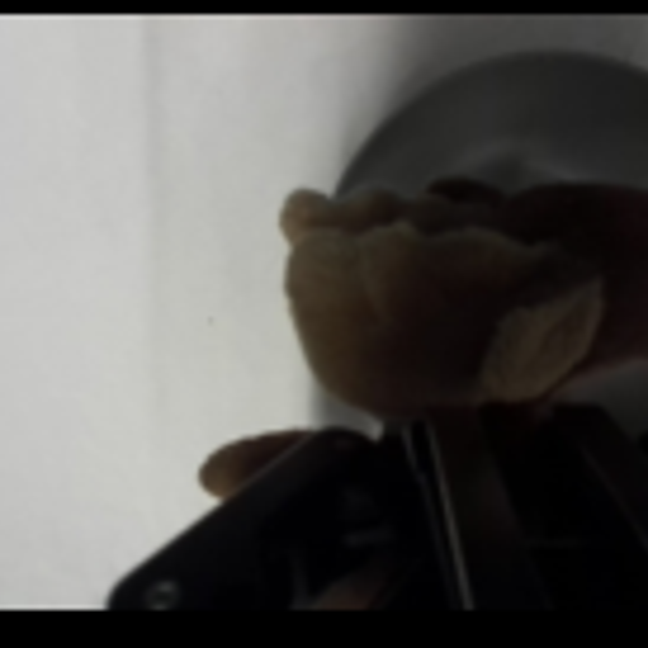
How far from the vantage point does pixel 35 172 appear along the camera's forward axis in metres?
0.306

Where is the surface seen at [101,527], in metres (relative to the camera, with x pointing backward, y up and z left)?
(-0.350, -0.122, 0.132)

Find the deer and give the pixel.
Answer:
[536, 290]

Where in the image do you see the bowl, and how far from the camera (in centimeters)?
[536,101], 24.2 centimeters

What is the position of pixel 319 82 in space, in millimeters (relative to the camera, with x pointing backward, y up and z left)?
(-274, 116, 2)

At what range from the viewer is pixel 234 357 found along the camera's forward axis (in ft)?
1.027

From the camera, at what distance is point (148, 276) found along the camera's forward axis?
0.310m

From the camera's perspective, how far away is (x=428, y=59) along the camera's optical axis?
10.37 inches

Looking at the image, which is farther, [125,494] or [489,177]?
[125,494]

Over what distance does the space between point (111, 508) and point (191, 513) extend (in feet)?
0.161

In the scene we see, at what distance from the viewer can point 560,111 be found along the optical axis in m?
0.243

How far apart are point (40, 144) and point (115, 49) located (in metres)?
0.063

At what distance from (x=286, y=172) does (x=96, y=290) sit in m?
0.122

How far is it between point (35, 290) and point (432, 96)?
0.233 meters

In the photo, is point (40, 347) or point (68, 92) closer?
point (68, 92)

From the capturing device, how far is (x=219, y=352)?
0.314 meters

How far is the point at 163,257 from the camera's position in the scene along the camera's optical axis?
306 mm

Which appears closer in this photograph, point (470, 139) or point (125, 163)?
point (470, 139)

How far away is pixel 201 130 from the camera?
0.288 metres
